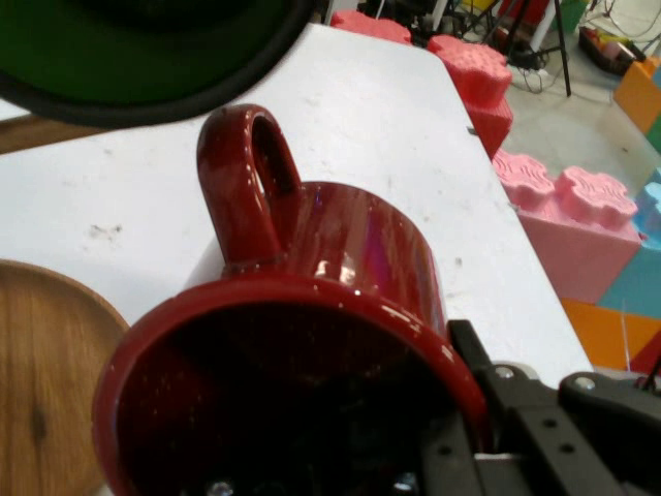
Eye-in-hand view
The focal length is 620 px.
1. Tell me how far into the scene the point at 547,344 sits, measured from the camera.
40.1cm.
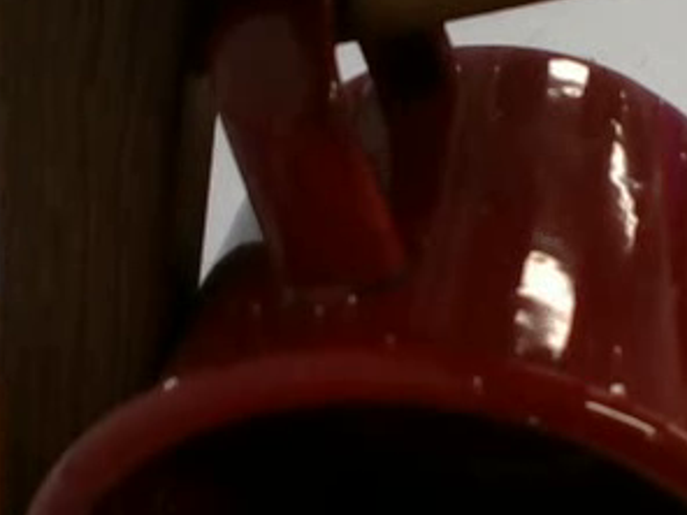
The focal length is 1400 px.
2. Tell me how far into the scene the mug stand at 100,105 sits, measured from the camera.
16.2cm.
